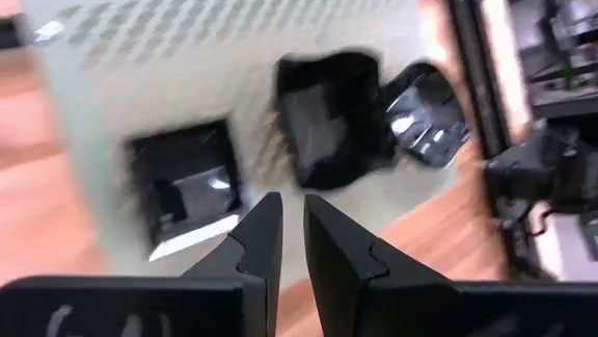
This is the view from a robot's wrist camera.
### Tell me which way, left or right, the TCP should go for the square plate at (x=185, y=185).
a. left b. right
a

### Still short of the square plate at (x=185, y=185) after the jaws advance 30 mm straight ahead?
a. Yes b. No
a

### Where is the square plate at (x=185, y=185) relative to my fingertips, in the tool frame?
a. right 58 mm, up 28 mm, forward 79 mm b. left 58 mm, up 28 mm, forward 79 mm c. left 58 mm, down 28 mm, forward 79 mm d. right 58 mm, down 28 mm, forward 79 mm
c

